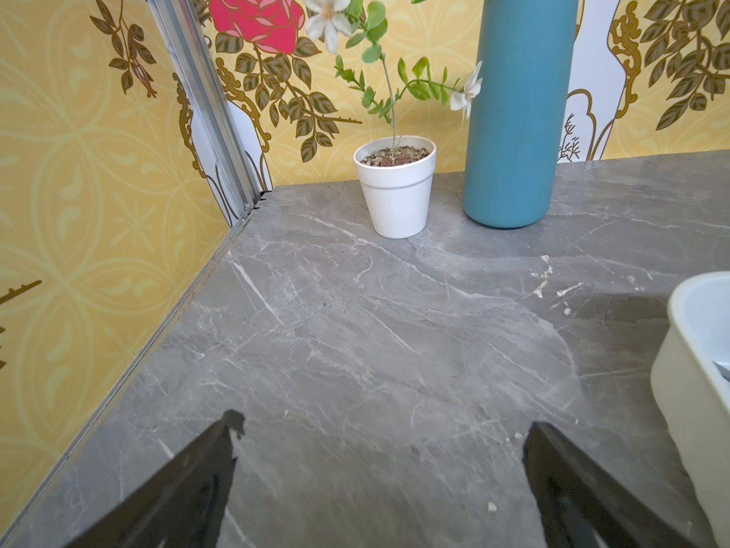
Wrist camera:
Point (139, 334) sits 35.3 centimetres from the camera.
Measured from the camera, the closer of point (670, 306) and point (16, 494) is point (670, 306).
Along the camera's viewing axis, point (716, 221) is 30.3 centimetres out.
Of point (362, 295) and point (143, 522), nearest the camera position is point (143, 522).
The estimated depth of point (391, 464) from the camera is 18.7 centimetres.
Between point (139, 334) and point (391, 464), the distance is 31.7 centimetres.
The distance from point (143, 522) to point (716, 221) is 48.5 centimetres.
